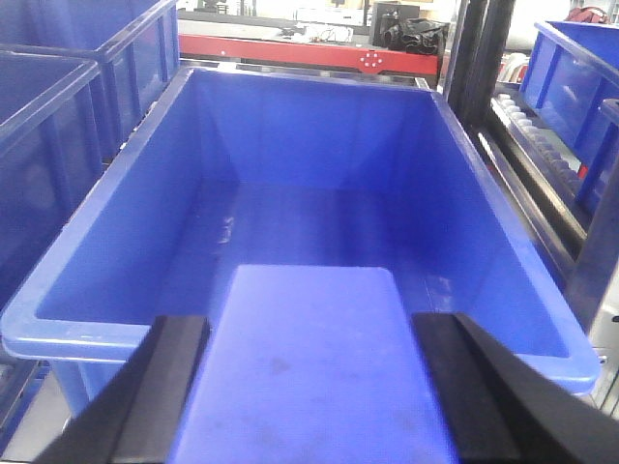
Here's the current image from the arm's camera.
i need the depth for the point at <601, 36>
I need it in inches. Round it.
41 inches, roughly.
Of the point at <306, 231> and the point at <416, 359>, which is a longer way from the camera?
The point at <306, 231> sits farther back.
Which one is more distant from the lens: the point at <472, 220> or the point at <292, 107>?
The point at <292, 107>, I'd say.
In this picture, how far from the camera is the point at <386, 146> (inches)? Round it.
It's 27 inches away.
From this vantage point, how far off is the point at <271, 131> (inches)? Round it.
Depth: 27 inches.
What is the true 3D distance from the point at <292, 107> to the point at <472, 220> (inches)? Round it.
It comes to 13 inches.
